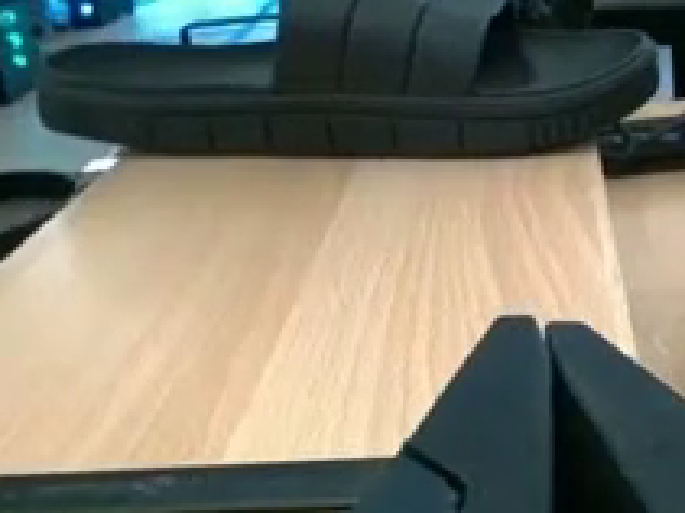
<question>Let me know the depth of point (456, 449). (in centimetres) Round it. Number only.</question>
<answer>8</answer>
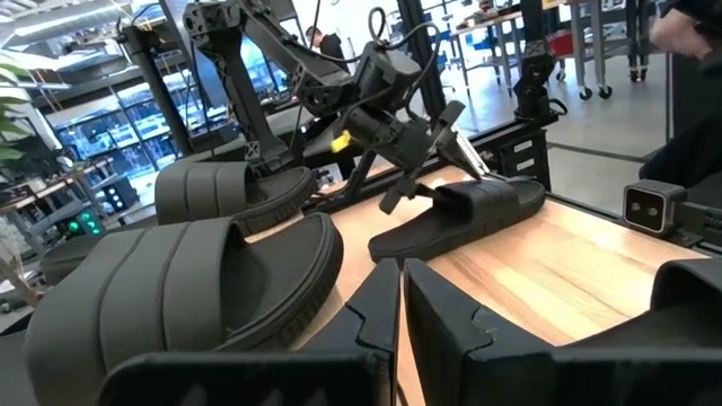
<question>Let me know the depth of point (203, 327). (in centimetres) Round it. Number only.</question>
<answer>15</answer>
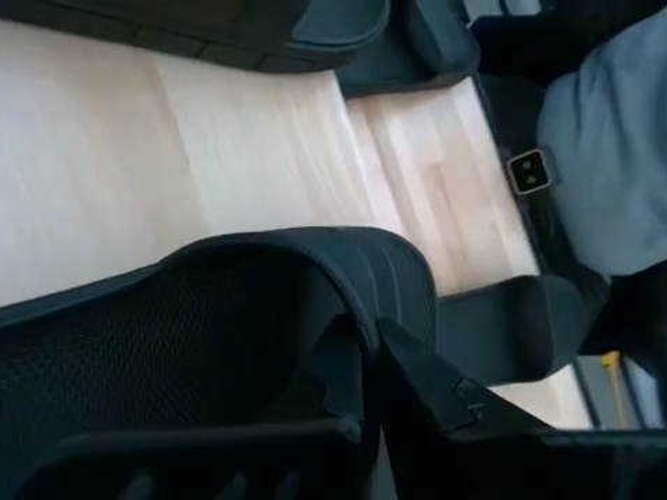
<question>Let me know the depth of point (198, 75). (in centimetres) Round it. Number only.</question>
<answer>18</answer>
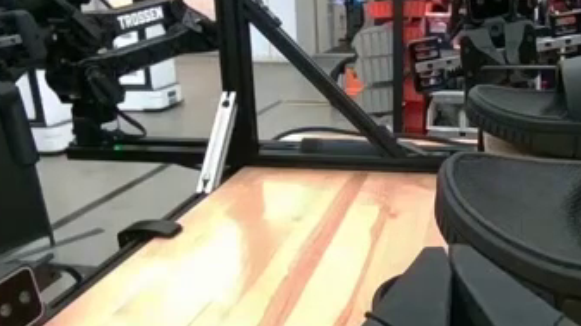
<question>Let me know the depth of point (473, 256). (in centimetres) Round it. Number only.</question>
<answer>9</answer>
